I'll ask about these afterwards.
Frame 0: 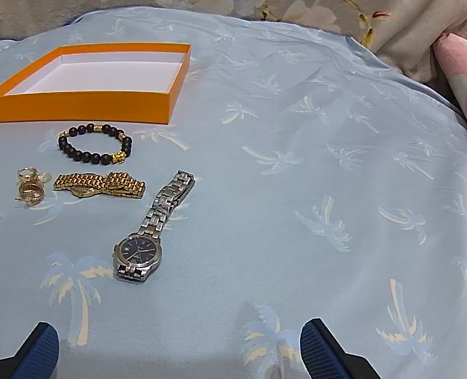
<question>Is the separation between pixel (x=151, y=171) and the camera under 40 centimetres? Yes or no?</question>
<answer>yes</answer>
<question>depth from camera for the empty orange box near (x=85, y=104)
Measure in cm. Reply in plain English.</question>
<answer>Looks like 27.3 centimetres.</answer>
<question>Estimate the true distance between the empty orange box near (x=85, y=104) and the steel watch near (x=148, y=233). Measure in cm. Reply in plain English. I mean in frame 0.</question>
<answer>Close to 17.2 centimetres.</answer>
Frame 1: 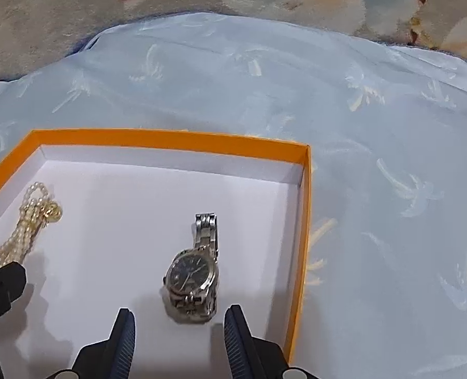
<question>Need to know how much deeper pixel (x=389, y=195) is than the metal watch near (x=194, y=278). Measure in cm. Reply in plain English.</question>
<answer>6.2 centimetres behind.</answer>
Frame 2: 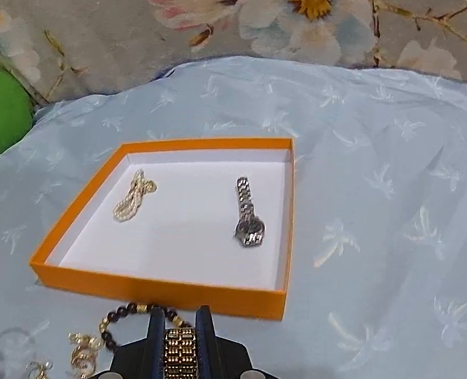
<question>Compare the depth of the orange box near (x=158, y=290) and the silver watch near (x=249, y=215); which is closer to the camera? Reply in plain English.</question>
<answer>The closer one is the orange box.</answer>
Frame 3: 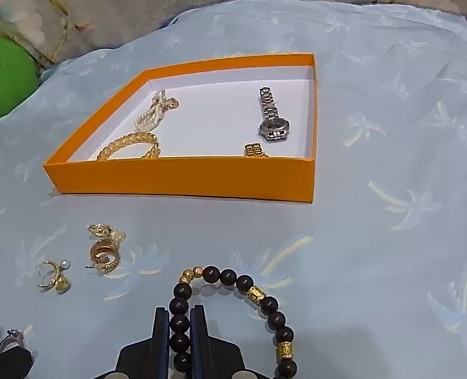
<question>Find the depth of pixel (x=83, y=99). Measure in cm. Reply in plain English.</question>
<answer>Pixel (x=83, y=99) sits about 42.3 centimetres away.</answer>
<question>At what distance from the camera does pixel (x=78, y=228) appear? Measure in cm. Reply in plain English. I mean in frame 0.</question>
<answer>Pixel (x=78, y=228) sits about 17.3 centimetres away.</answer>
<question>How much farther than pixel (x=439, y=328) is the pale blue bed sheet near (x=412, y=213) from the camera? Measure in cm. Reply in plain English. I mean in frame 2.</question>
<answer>Around 9.1 centimetres, I think.</answer>
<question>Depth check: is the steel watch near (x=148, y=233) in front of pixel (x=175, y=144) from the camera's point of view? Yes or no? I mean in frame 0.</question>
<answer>yes</answer>
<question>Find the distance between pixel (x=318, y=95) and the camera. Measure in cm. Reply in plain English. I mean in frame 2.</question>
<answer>43.8 centimetres, roughly.</answer>
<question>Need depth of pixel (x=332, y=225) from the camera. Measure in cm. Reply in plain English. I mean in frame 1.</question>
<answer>Maybe 17.6 centimetres.</answer>
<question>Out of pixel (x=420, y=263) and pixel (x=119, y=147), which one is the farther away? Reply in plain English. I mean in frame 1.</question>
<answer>Pixel (x=119, y=147) is the more distant one.</answer>
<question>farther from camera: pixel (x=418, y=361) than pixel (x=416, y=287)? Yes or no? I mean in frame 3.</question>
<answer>no</answer>
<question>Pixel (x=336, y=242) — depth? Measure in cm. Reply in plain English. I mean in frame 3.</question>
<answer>It's about 16.6 centimetres away.</answer>
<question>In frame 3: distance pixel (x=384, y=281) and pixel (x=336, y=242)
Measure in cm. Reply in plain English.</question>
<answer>About 3.5 centimetres, straight-line.</answer>
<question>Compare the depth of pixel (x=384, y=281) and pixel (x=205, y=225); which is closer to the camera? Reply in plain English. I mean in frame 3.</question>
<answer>Closer: pixel (x=384, y=281)</answer>
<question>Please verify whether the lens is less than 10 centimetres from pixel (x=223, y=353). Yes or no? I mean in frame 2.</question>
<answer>yes</answer>
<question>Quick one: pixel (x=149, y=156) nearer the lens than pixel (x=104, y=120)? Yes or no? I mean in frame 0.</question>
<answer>yes</answer>
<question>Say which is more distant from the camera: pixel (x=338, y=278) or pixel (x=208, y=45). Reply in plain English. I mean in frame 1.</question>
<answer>Pixel (x=208, y=45) lies farther out.</answer>
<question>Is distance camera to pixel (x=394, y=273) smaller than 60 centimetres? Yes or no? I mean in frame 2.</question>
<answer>yes</answer>
